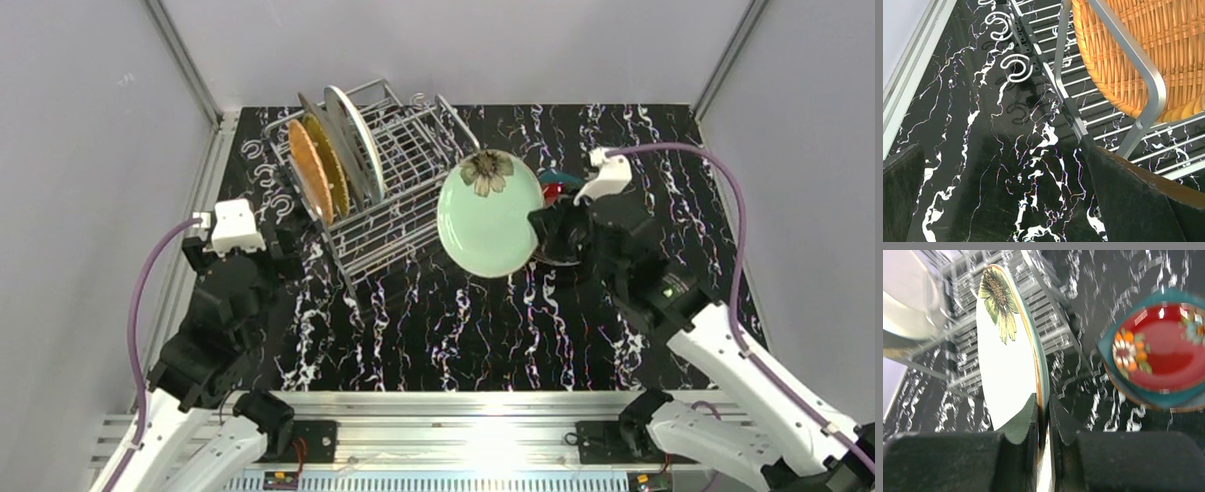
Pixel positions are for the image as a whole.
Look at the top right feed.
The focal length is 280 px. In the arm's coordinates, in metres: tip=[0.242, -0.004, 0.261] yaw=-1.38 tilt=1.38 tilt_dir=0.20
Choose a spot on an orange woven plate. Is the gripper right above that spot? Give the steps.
Orange woven plate: at (1161, 21)
Where the gripper would land: (1019, 228)
Gap right in the picture ≈ 0.103 m
Gap up in the picture ≈ 0.094 m
Picture right, in the arm's axes = (cos(yaw), sin(yaw)) = (cos(-1.38), sin(-1.38)) = (0.190, -0.982)
Picture up, in the arm's axes = (-sin(yaw), cos(yaw)) = (0.982, 0.190)
Move = gap right · picture right + gap up · picture up = 0.103 · (0.190, -0.982) + 0.094 · (0.982, 0.190) = (0.112, -0.083) m
Goal = tip + move = (0.242, -0.004) + (0.112, -0.083) = (0.354, -0.087) m
Length of the move = √(0.112² + (-0.083)²) = 0.139 m
Lined up (within 0.02 m)? 0.139 ≥ 0.02, so no
